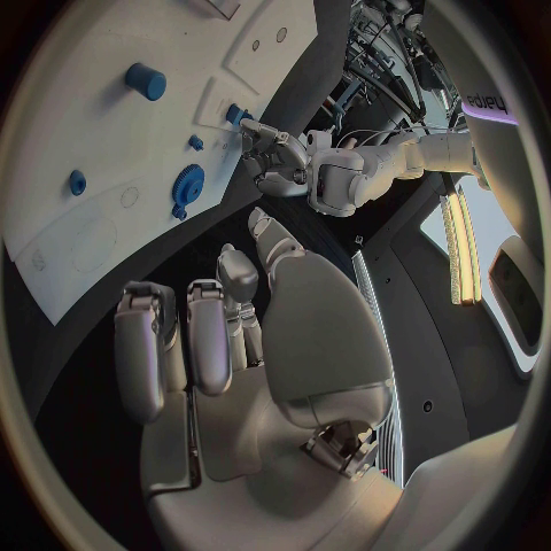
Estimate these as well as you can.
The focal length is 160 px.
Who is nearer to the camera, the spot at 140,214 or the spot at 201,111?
It looks like the spot at 201,111 is nearer.
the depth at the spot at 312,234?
It's roughly 207.5cm from the lens.
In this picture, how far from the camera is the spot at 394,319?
Estimated at 128.5cm.
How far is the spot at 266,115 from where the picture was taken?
Roughly 26.7cm from the viewpoint.
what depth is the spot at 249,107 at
About 19.8cm.
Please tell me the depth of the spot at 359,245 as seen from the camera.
Maybe 243.6cm.
